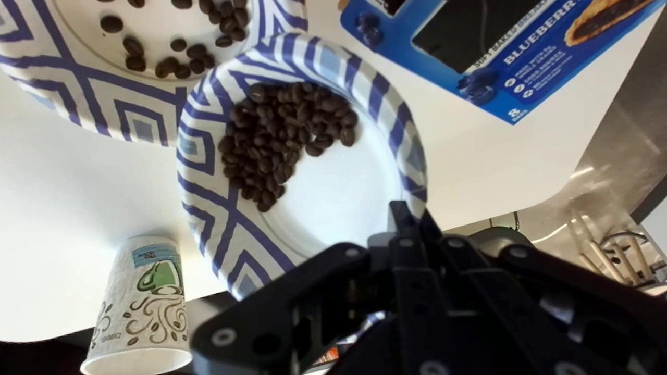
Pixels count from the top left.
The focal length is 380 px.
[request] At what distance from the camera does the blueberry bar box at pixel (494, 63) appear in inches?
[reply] 9.2 inches.
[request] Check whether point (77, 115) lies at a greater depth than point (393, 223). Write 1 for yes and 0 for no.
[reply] 1
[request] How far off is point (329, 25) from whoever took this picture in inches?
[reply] 9.2 inches.
